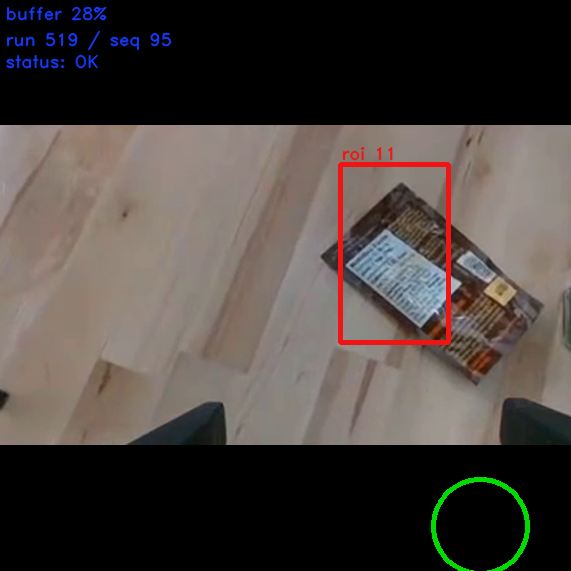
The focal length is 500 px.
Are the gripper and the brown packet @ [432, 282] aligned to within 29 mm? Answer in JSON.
{"value": false}

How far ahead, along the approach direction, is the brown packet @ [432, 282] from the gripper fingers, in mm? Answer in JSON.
{"value_mm": 207}

